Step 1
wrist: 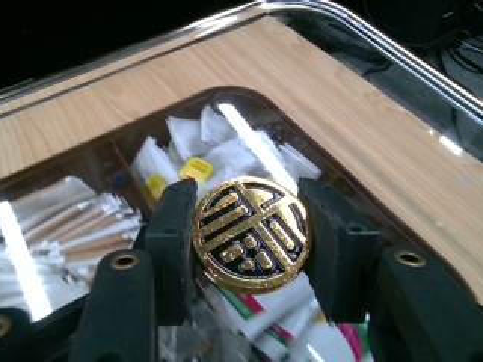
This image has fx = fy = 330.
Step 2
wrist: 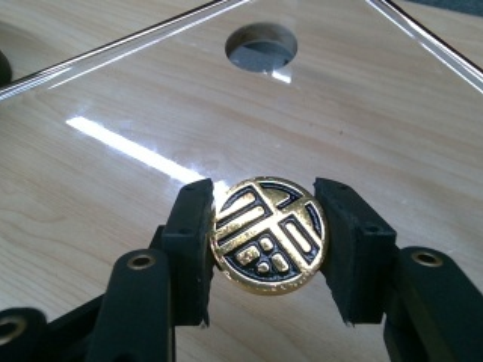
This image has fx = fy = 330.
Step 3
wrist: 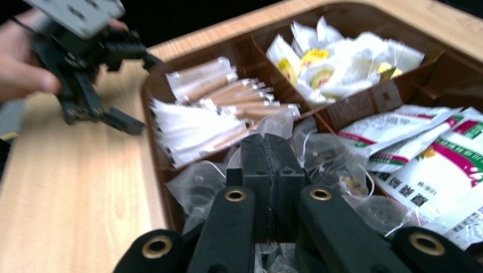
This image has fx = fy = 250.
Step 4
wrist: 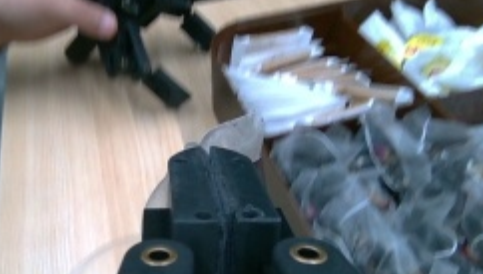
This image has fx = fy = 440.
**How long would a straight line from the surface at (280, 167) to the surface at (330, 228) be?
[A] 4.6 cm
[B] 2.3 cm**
A

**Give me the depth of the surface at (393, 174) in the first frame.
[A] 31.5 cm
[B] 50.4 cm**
A

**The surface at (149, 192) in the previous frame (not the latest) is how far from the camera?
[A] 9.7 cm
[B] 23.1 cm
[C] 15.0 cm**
B

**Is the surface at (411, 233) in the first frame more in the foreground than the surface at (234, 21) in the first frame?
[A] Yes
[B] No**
A

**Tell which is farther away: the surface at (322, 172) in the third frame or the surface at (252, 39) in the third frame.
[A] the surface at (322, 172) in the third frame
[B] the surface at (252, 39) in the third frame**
B

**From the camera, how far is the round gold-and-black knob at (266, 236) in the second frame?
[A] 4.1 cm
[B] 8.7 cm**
B

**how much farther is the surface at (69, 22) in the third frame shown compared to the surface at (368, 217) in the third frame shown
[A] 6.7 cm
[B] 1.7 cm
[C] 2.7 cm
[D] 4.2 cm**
A

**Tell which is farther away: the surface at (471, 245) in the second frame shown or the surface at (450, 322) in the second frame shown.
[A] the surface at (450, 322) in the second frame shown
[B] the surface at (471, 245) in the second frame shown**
B

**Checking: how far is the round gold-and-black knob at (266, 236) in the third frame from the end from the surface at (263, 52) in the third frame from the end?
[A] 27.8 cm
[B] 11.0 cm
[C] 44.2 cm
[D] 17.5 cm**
D

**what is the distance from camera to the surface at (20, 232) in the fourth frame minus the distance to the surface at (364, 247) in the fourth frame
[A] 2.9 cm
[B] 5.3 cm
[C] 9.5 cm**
B

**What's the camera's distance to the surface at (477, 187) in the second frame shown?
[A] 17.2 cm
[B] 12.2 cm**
A

